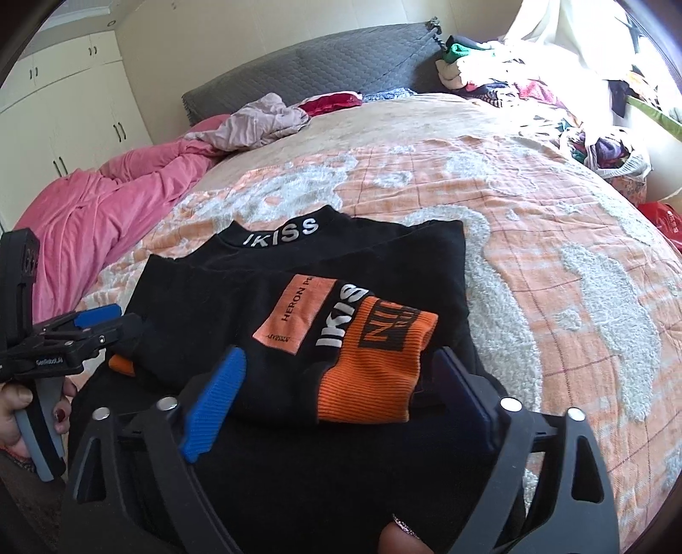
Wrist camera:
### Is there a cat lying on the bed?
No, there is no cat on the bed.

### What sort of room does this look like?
A bedroom

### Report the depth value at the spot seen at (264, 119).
~94.3 cm

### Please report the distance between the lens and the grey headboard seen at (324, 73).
~145.3 cm

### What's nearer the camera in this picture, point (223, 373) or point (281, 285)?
point (223, 373)

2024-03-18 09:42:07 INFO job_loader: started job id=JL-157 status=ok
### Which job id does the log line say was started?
The log line says job JL-157 was started.

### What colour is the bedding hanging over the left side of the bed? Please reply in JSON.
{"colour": "pink"}

